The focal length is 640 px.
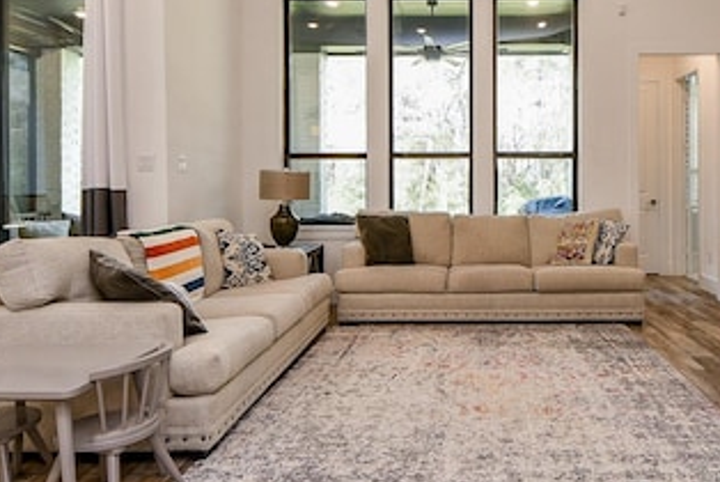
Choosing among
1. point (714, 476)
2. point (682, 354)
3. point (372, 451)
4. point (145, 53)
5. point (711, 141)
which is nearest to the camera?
point (714, 476)

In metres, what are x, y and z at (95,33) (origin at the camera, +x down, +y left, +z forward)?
(-1.44, 1.77, 4.60)

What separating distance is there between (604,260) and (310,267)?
2465mm

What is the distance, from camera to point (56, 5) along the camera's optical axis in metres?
5.01

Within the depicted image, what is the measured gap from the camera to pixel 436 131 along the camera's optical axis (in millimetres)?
6103

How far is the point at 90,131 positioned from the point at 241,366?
2.41 m

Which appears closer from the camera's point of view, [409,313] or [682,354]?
[682,354]

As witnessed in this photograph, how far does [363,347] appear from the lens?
449 cm

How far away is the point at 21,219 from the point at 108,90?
1.25 metres

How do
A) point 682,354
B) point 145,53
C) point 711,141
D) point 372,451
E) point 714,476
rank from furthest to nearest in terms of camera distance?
point 711,141 → point 145,53 → point 682,354 → point 372,451 → point 714,476

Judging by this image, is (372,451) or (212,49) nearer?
(372,451)

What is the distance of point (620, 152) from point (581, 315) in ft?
5.97

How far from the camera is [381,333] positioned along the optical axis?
4.89 metres

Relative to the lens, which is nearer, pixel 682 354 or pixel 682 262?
pixel 682 354

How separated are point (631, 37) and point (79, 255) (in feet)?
16.1

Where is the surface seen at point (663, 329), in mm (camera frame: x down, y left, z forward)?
(663, -2289, 4591)

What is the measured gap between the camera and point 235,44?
239 inches

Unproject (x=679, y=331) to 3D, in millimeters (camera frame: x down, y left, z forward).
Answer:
(671, -2372, 4502)

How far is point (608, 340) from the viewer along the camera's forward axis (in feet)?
14.2

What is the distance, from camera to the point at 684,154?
6.79 meters

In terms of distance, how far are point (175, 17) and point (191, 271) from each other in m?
2.04

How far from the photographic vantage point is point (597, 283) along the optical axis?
15.7 feet

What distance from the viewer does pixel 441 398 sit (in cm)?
336
